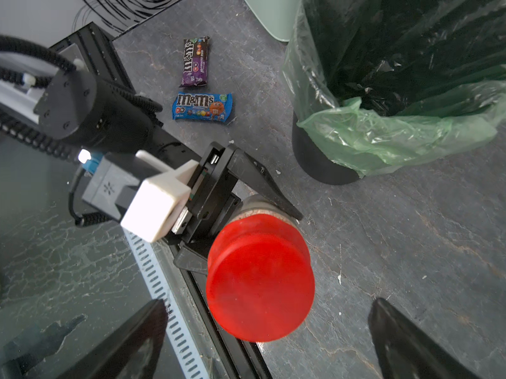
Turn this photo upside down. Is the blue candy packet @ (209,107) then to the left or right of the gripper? Right.
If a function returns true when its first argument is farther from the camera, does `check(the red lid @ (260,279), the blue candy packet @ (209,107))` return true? No.
